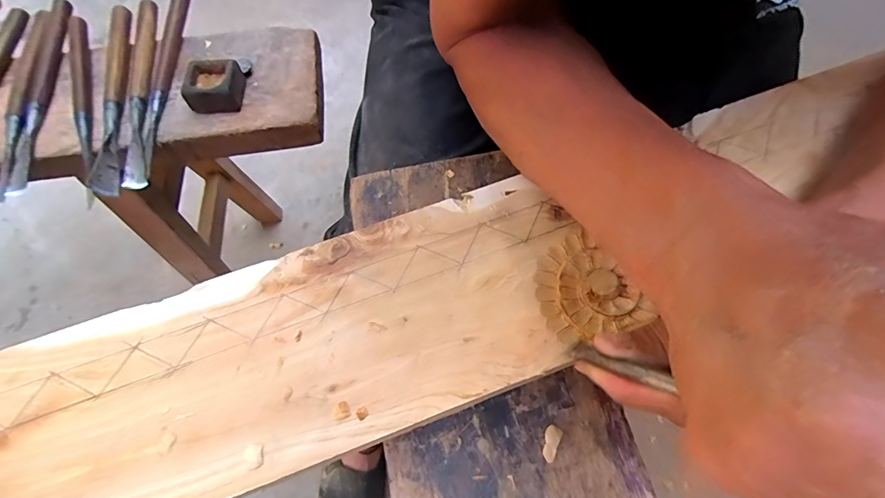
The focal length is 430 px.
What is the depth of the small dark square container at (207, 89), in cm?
42.5
